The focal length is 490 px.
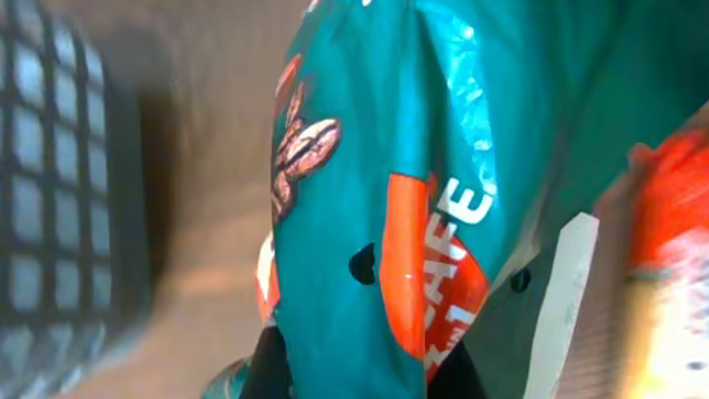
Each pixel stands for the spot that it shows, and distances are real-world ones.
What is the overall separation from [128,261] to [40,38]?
0.131 metres

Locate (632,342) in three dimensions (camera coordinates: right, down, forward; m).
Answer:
(0.119, 0.061, 0.206)

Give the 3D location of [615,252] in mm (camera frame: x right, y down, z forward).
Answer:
(128, 26, 235)

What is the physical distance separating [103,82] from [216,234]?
118 millimetres

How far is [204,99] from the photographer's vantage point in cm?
34.8

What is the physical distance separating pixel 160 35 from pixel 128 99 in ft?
0.238

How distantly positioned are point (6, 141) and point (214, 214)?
0.393 feet

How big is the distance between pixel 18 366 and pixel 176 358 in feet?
0.323

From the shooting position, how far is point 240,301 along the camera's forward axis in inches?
11.83

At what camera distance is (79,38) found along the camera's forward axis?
0.992ft

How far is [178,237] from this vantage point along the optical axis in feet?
1.068

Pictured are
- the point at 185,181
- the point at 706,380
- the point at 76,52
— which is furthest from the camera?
the point at 185,181

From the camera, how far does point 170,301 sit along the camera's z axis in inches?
12.46

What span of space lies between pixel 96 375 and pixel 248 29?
251 mm

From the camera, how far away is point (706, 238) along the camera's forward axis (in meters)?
0.198

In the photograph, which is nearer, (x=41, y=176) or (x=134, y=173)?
(x=41, y=176)

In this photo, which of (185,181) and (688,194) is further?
(185,181)

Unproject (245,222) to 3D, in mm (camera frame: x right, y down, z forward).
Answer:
(-68, 14, 312)

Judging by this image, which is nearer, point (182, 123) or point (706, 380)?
point (706, 380)

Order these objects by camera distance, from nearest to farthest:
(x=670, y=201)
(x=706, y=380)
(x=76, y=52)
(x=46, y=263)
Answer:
1. (x=706, y=380)
2. (x=670, y=201)
3. (x=46, y=263)
4. (x=76, y=52)

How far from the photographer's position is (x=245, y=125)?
330 mm

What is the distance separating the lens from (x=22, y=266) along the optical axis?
22.4 centimetres

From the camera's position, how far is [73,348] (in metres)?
0.245
